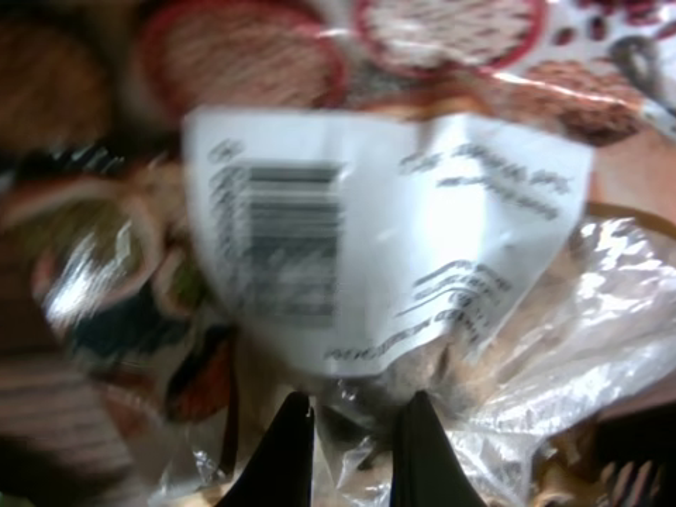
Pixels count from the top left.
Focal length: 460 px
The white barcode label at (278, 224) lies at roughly 0.070 m from the camera.
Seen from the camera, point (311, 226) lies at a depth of 0.071 m.
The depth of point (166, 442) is 0.090 m.
